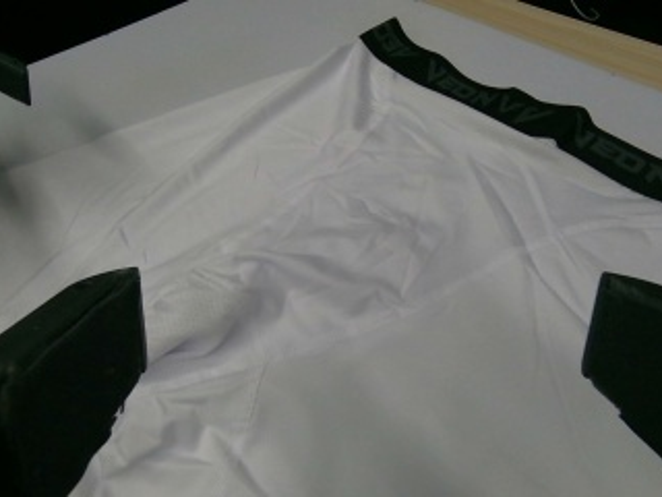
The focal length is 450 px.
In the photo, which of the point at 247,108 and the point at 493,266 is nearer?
the point at 493,266

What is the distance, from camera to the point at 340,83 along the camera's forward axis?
0.357m

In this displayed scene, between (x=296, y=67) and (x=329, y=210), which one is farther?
(x=296, y=67)

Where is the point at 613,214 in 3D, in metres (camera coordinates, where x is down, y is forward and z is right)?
(-0.019, 0.248, 0.153)

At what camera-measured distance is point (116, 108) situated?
0.371 meters

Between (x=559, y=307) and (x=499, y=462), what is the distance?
81 millimetres

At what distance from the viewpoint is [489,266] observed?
0.235 m

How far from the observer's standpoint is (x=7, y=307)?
25.0 cm

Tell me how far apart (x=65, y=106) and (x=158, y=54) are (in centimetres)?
10.0

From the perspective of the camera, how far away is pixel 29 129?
0.364 metres

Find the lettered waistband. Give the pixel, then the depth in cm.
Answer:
(582, 129), 28.2 cm

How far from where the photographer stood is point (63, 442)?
0.061m

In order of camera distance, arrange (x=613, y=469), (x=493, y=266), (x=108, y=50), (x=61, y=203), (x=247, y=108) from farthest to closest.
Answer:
(x=108, y=50)
(x=247, y=108)
(x=61, y=203)
(x=493, y=266)
(x=613, y=469)

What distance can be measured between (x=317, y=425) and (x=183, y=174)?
19.6 cm

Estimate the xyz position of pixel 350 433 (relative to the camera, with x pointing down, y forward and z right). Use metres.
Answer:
(0.078, 0.190, 0.008)

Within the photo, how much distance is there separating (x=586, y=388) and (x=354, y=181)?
0.544 ft

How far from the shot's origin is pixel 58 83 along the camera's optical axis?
40.8cm

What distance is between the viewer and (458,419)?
0.190 metres
